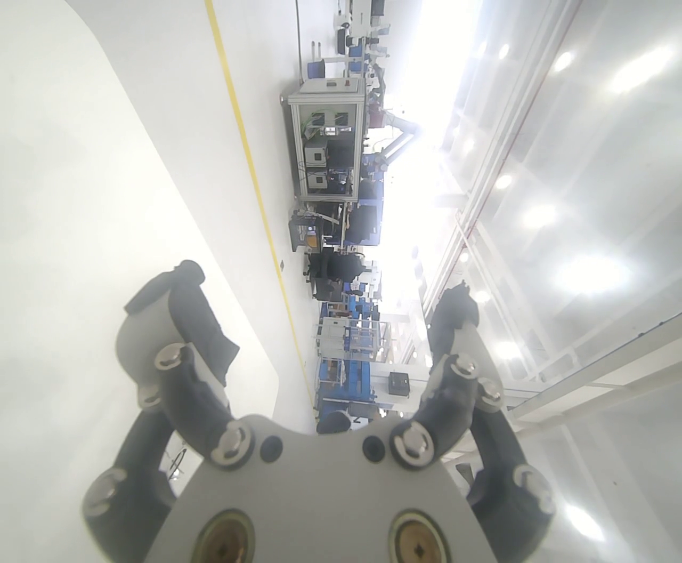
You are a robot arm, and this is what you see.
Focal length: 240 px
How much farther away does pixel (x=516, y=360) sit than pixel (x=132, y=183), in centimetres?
440.0 centimetres
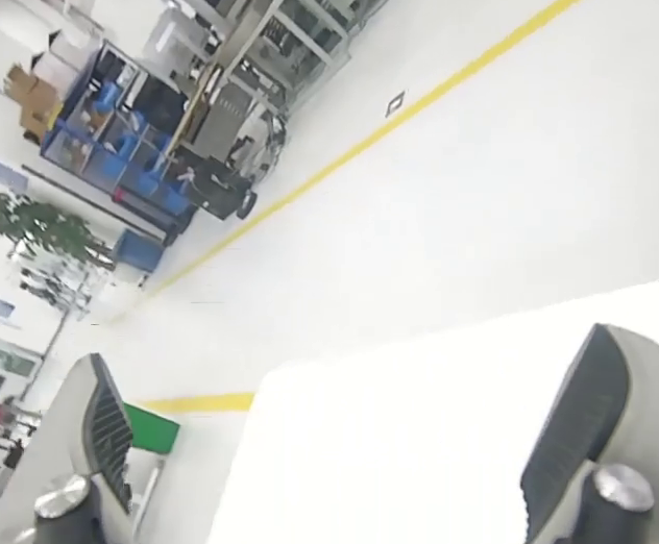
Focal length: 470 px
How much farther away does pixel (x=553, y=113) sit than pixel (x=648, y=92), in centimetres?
26.3 centimetres
